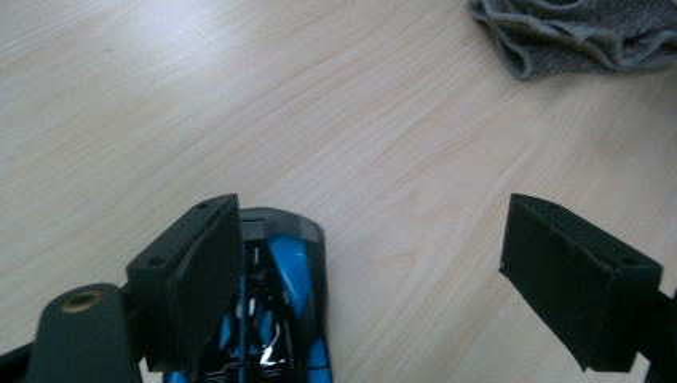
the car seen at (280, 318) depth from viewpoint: 14 cm
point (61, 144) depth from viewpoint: 19 cm
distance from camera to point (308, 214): 19 cm
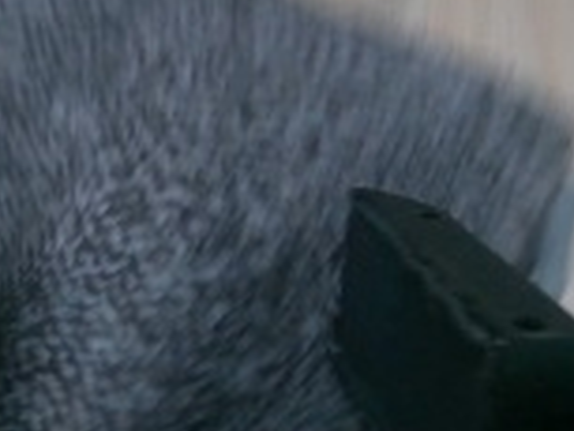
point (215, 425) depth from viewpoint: 10 cm
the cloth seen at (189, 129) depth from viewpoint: 12 cm
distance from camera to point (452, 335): 8 cm
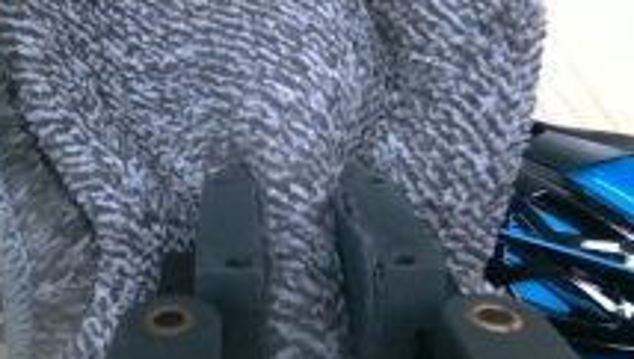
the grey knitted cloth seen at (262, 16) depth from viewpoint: 9 cm
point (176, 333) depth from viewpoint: 6 cm
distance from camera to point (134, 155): 9 cm
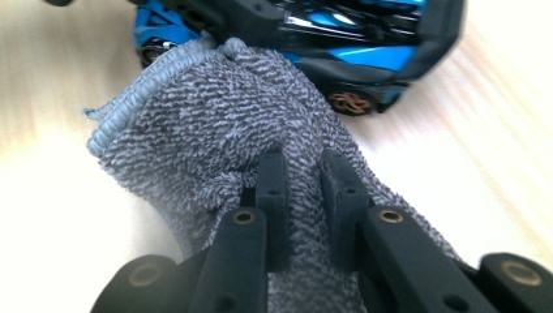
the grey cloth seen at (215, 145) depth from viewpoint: 8 cm
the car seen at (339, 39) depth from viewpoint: 11 cm
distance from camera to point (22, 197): 15 cm
